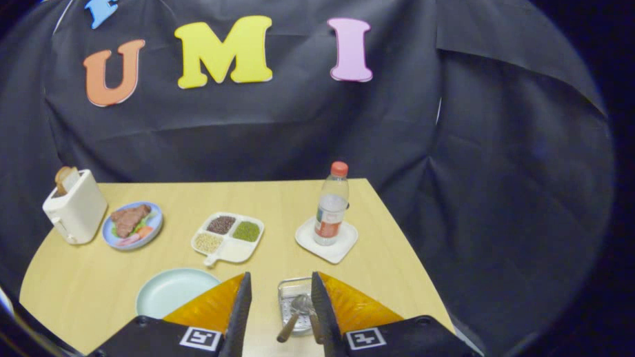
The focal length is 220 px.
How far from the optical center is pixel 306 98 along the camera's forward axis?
28.94 inches

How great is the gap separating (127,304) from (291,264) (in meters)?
0.393

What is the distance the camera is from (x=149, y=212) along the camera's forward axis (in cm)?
49.8

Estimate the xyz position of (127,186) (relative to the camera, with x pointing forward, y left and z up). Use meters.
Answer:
(0.610, 0.709, -0.034)

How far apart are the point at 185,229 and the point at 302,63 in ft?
2.318

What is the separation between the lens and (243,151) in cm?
78.3

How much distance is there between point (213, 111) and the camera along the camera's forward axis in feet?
2.241

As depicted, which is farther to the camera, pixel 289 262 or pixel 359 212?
pixel 359 212

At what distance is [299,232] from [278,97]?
0.516 meters

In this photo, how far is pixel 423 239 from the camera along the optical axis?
3.109ft

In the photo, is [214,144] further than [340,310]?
Yes

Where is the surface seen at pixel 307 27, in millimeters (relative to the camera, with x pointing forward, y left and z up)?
(602, 13, 606)

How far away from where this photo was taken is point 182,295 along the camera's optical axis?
12.47 inches

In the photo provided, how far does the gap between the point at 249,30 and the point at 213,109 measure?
0.355 m

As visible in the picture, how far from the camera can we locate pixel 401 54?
2.268 feet

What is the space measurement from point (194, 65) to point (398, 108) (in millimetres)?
782

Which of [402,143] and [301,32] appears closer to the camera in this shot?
[301,32]

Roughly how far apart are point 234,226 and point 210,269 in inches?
5.80

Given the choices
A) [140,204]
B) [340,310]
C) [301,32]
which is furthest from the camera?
[301,32]

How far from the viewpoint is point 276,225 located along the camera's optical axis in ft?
1.822

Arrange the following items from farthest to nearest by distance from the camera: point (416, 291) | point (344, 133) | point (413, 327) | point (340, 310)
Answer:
point (344, 133) → point (416, 291) → point (340, 310) → point (413, 327)

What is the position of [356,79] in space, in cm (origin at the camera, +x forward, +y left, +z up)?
(73.1, -15.2, 41.3)

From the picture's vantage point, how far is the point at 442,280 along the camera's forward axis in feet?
2.616
